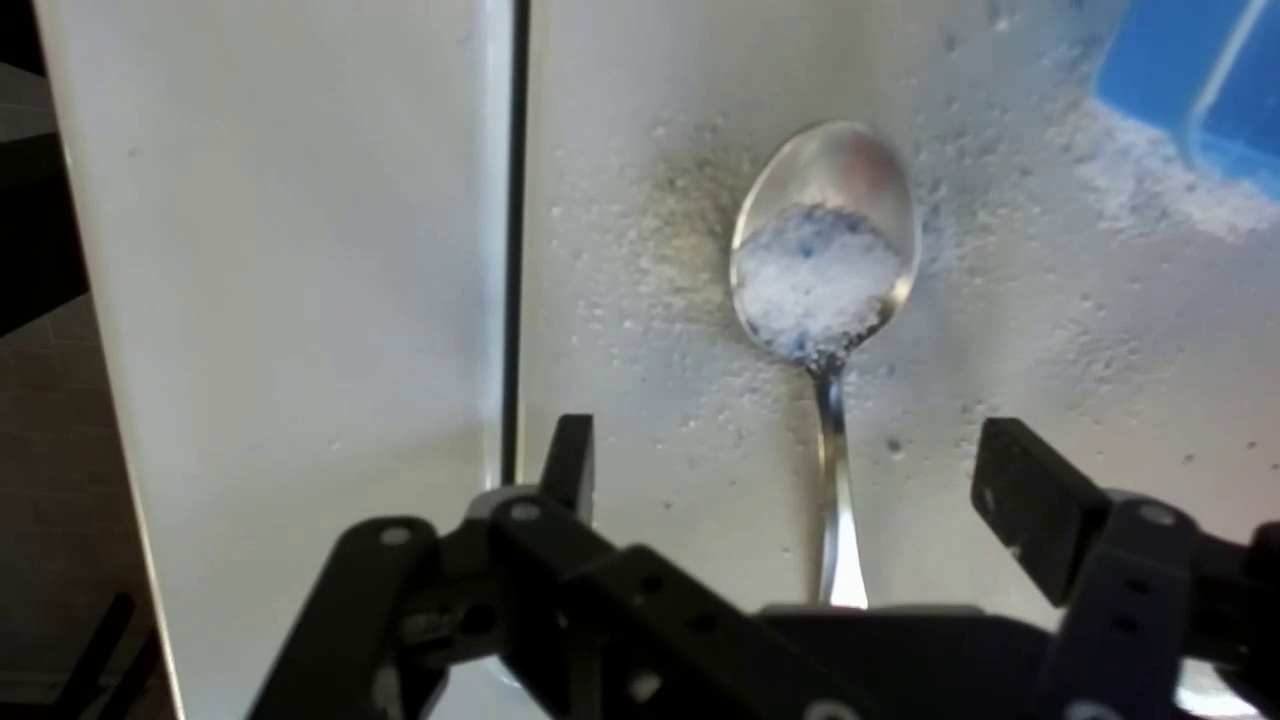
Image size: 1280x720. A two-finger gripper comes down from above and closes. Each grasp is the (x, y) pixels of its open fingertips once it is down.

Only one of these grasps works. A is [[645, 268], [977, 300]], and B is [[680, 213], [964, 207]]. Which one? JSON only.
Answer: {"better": "A", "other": "blocked"}

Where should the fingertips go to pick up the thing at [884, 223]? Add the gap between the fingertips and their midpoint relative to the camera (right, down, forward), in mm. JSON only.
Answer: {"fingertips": [[673, 244], [961, 273]], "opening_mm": 59, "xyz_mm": [35, -21, 147]}

